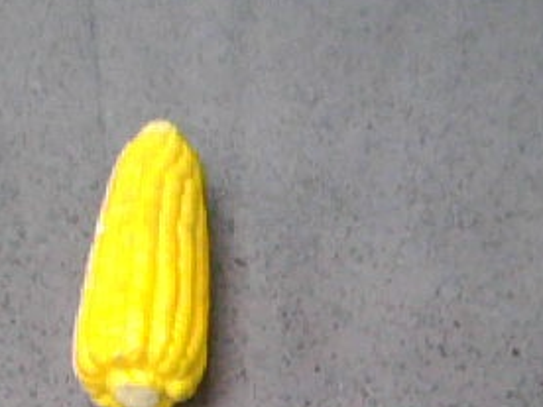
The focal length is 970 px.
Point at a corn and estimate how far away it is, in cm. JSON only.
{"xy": [138, 343], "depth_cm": 35.0}
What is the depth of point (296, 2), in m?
0.636
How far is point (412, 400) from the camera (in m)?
0.388
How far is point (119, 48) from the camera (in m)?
0.593
